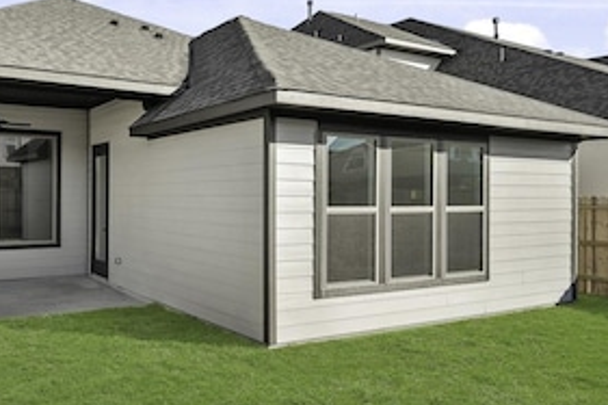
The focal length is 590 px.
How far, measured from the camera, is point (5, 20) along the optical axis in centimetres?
825

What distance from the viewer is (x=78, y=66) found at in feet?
24.2

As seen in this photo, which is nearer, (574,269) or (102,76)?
(102,76)

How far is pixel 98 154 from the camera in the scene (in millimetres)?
10040

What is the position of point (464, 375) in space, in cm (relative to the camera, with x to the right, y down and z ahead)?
(135, 155, 585)

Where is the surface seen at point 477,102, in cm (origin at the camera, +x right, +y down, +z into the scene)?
(211, -130, 837)

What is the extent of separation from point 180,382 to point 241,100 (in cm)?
294

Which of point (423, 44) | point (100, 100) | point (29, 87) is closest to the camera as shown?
point (29, 87)

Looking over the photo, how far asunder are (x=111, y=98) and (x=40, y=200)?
253 centimetres

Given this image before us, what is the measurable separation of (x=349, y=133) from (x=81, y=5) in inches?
258

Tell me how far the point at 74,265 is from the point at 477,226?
6598mm

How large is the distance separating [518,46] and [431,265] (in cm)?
1137

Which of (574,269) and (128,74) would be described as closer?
(128,74)

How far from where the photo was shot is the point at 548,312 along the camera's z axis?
29.8ft

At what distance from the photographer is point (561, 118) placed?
30.0ft

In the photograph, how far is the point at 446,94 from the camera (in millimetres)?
8215

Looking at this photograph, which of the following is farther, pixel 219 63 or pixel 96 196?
pixel 96 196

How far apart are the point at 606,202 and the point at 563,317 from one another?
3.20 metres

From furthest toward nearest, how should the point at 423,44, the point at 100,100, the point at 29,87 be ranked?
the point at 423,44, the point at 100,100, the point at 29,87

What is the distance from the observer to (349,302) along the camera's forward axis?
6988 mm

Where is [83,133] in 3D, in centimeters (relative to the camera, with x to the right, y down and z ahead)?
(-408, -129, 1028)

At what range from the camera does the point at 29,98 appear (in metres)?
9.08

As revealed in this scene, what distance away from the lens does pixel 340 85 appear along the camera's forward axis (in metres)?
6.95
